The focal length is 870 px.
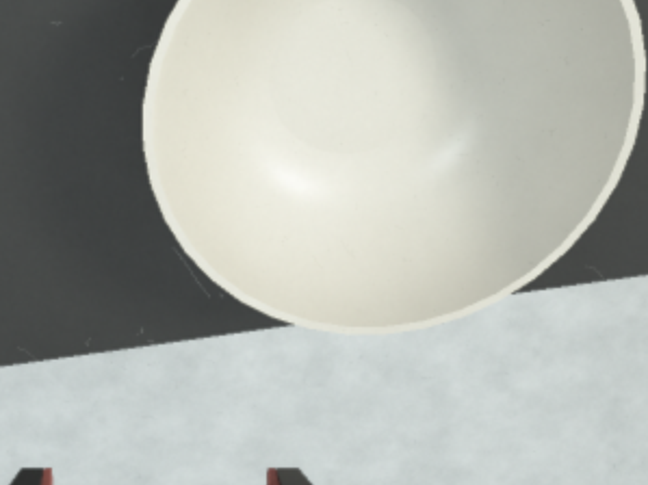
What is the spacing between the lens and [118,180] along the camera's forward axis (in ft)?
1.074

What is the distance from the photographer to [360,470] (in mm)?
1278

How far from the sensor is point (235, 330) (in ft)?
1.204

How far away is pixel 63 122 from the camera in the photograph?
313 mm

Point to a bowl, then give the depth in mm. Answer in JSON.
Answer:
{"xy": [393, 98], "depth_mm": 330}

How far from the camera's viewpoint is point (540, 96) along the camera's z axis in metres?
0.319

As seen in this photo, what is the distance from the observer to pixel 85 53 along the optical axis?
0.993 feet
